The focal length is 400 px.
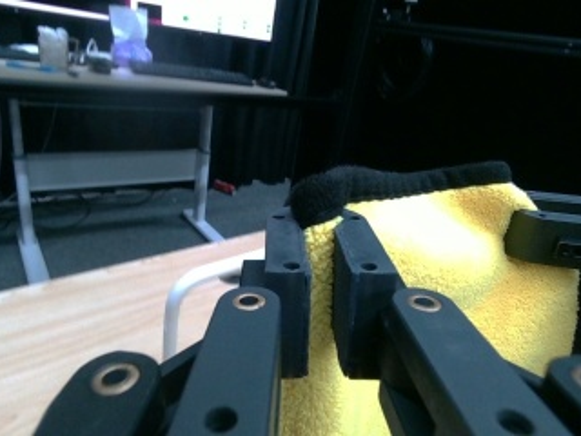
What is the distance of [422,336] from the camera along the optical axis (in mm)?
62

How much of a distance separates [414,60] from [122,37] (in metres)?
1.04

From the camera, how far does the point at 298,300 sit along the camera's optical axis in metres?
0.08

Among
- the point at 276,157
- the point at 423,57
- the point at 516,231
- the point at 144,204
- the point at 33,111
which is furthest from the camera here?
the point at 276,157

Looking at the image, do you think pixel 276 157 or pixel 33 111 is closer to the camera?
pixel 33 111

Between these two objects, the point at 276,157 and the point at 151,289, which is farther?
the point at 276,157

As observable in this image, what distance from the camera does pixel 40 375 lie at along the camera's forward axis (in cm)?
34.4

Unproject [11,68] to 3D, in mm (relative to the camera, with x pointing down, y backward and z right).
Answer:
(-391, -991, -727)

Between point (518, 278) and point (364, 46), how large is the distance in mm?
1397

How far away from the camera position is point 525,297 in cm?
18.0

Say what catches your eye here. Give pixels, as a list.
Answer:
- towel (451, 264)

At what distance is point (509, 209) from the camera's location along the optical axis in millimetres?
185

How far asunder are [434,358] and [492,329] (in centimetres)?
13.0

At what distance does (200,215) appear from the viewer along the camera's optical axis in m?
1.91

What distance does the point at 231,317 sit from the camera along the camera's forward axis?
6.6cm

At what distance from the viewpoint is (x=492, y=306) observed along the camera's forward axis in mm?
170

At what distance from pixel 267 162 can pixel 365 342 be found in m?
2.54

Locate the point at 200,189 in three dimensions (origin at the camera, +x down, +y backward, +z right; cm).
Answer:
(-13.4, -186.6, -43.1)
